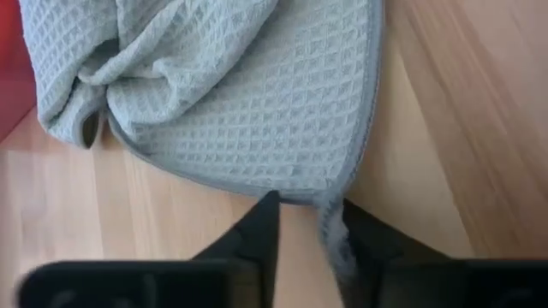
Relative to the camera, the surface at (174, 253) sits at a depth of 16.3 centimetres.
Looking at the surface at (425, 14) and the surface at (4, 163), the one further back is the surface at (4, 163).
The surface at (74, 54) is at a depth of 16.4 centimetres.
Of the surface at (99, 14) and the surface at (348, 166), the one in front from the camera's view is the surface at (348, 166).
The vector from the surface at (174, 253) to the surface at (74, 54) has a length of 13.4 centimetres.
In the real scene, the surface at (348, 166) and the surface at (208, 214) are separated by 8.3 centimetres, point to point.
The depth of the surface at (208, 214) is 14.9 centimetres.
